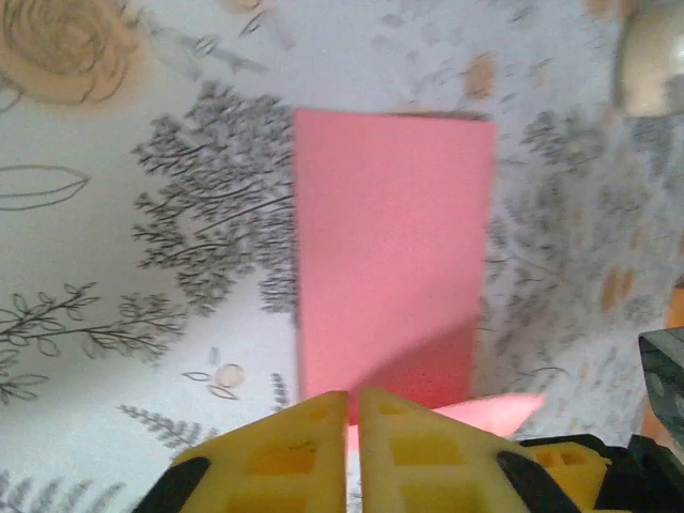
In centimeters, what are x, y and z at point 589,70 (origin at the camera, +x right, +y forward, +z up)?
(13.5, 22.8, 10.4)

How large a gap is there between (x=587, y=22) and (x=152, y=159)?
23.2 cm

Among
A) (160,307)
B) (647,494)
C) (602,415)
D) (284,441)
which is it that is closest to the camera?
(284,441)

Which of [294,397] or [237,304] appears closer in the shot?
[237,304]

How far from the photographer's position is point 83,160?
87 mm

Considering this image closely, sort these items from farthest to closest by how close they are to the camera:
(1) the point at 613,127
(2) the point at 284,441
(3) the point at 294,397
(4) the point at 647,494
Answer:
(1) the point at 613,127, (4) the point at 647,494, (3) the point at 294,397, (2) the point at 284,441

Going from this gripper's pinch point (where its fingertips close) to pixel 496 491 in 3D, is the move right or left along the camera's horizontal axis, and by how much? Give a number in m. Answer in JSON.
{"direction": "right", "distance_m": 0.018}

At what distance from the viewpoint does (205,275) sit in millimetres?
109

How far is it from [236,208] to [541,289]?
0.198m

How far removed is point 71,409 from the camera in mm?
95

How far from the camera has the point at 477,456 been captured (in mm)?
62

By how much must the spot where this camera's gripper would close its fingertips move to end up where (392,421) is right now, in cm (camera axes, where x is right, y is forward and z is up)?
(0.7, -2.0, 0.5)

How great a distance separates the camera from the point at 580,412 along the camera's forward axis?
1.115 feet

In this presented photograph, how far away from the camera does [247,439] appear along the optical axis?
69 mm

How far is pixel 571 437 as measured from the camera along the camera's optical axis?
20.3cm

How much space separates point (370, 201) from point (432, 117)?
0.138ft

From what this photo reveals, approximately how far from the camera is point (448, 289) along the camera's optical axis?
0.597 feet

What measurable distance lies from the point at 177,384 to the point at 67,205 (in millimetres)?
52

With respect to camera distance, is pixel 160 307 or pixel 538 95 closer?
pixel 160 307

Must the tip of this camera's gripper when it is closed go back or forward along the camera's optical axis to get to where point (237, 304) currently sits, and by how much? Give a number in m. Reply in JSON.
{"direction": "forward", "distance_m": 0.023}

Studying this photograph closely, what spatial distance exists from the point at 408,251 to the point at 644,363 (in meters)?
0.122

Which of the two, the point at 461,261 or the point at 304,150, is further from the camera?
the point at 461,261

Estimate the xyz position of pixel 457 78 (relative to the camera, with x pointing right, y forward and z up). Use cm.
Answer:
(4.3, 15.8, 6.8)

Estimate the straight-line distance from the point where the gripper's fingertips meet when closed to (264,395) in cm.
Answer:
4.6

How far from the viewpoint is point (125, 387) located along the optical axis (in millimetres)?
101

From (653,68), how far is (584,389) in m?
0.237

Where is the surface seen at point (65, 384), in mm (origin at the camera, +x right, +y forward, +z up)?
(-63, 93, -29)
